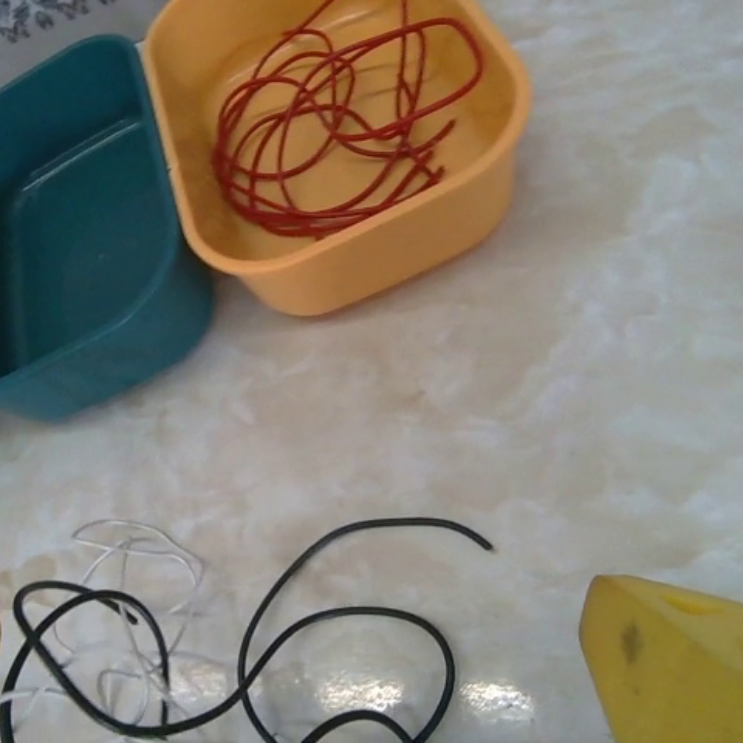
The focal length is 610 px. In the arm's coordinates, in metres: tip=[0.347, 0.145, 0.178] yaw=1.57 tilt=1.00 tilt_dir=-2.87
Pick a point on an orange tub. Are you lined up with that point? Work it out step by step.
Orange tub: at (380, 232)
Where the gripper would land if lowered straight down: (457, 661)
Offset right in the image ≈ -0.001 m
Offset up in the image ≈ 0.159 m
Image right, in the arm's axes = (cos(yaw), sin(yaw)) = (cos(1.57), sin(1.57)) = (0.001, 1.000)
Image up, in the arm's axes = (-sin(yaw), cos(yaw)) = (-1.000, 0.001)
Move = offset right × image right + offset up × image up = -0.001 × (0.001, 1.000) + 0.159 × (-1.000, 0.001) = (-0.159, -0.001) m
Target = tip + move = (0.347, 0.145) + (-0.159, -0.001) = (0.188, 0.144) m
Distance to move = √((-0.159)² + (-0.001)²) = 0.159 m
Lined up (within 0.02 m)? 0.159 ≥ 0.02, so no
